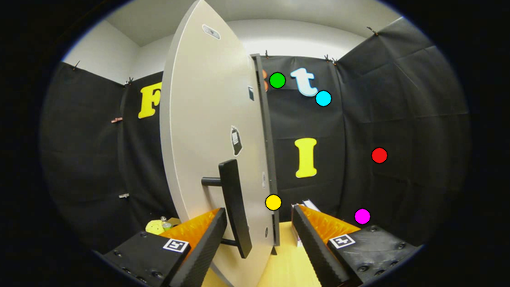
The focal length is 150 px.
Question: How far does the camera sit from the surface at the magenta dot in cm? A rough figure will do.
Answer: 68

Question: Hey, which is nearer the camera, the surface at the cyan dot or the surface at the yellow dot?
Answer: surface at the yellow dot

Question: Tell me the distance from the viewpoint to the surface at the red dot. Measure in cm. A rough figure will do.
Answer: 63

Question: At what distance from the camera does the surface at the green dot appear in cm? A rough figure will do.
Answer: 90

